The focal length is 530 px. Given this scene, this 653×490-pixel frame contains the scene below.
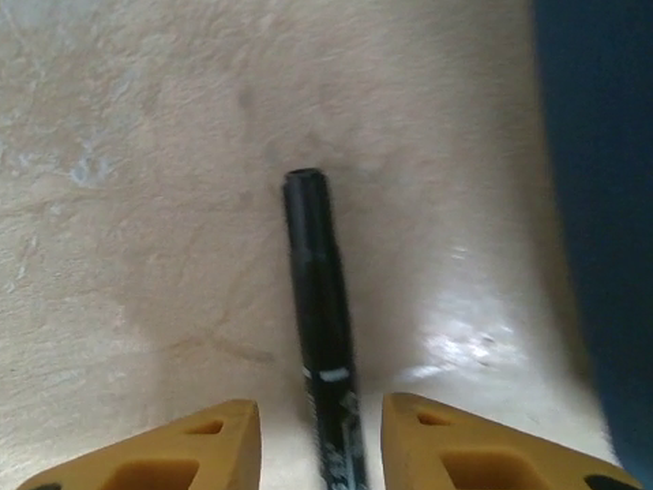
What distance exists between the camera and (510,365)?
0.106 meters

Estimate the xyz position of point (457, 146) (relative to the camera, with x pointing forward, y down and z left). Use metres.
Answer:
(0.092, -0.017, -0.023)

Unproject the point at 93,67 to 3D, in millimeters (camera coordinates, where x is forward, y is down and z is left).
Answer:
(82, -28, 37)

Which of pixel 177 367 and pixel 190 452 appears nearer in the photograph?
pixel 190 452

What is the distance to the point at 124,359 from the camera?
0.097m

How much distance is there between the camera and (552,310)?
4.09 inches

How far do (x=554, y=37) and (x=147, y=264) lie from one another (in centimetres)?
7.7

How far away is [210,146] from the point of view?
87mm

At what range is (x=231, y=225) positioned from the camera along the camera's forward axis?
3.61 inches

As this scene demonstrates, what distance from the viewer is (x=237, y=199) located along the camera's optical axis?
0.297 ft

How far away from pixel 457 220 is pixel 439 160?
0.012 m

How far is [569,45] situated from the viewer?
0.273 feet

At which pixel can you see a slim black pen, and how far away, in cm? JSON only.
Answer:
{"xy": [318, 298], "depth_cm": 9.0}

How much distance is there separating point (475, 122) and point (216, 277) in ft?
0.172

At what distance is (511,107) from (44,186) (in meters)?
0.080

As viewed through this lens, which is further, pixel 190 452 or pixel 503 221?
pixel 503 221

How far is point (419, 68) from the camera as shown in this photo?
87 millimetres
